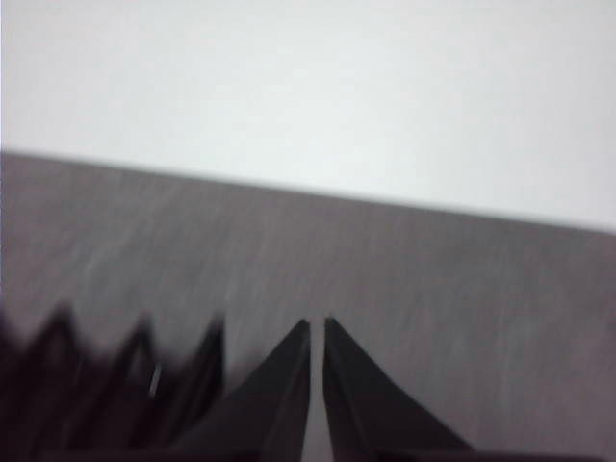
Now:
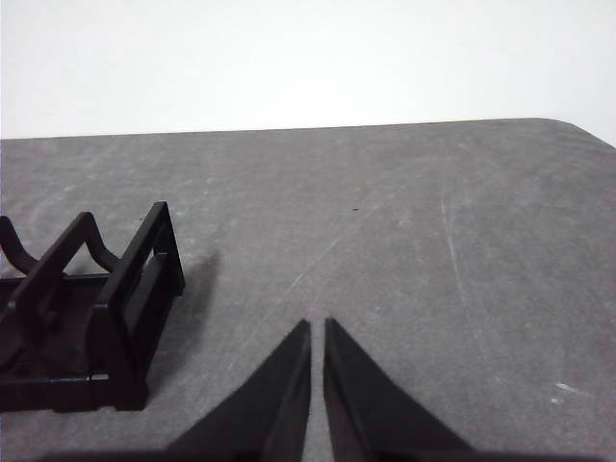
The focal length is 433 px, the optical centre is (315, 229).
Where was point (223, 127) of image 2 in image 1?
[284, 186]
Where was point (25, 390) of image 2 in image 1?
out of view
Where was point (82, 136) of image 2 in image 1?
[147, 172]
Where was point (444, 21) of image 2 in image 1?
[531, 123]
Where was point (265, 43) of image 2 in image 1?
[340, 116]
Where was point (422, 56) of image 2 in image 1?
[500, 153]
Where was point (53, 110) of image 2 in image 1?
[124, 143]
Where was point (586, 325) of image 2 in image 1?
out of view
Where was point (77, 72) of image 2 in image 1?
[154, 114]
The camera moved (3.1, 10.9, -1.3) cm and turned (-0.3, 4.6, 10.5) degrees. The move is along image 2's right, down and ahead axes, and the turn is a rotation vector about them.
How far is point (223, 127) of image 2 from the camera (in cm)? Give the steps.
In image 1: (284, 186)
Lens distortion: small
Without the rotation = (284, 186) rotated by (0.3, -4.6, -10.5) degrees = (241, 193)
Disparity in y = 193 - 127 = 66 px
Pixels from centre = 193 - 229 = -36 px
Depth = (focal length * move down - pixels from centre * move ahead) / disparity = (433 * 10.9 - (-36) * (-1.3)) / 66 = (4719.7 - 46.8) / 66 = 4672.9 / 66 = 70.8 cm
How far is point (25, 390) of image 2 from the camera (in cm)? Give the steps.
In image 1: out of view, so can't triangulate
Estimated depth ~ 24.9 cm
